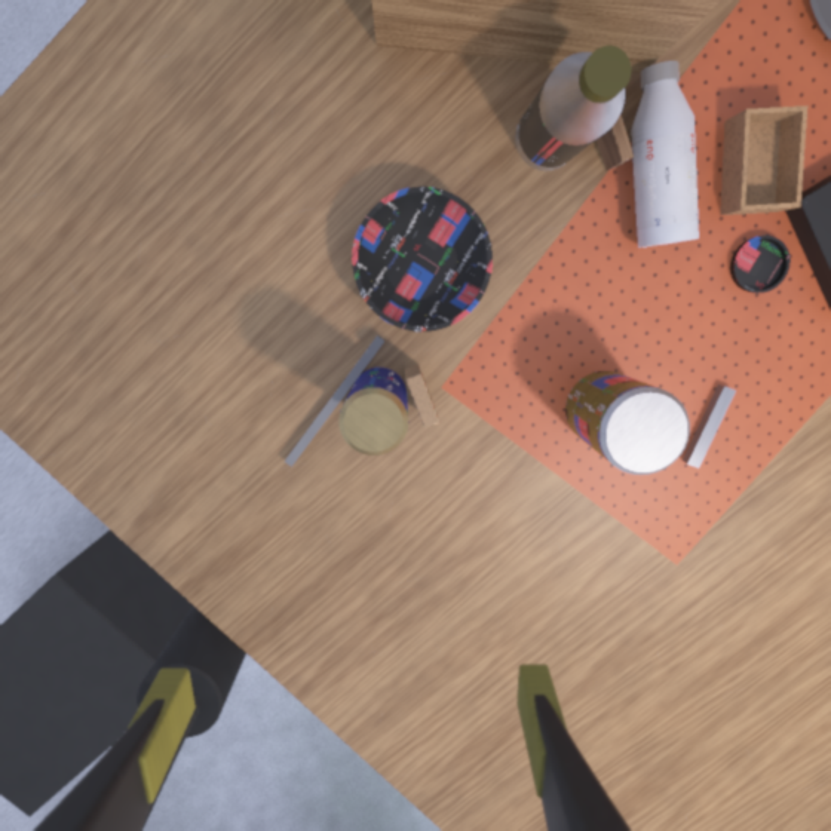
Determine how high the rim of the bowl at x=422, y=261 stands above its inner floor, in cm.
3.4
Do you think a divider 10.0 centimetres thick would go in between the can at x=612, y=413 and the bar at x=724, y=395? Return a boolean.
false
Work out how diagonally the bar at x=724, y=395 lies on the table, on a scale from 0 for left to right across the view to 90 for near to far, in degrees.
70
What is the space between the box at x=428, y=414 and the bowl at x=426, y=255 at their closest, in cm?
3.3
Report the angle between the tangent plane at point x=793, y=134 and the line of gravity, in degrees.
0
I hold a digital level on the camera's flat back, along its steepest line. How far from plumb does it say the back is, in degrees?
78
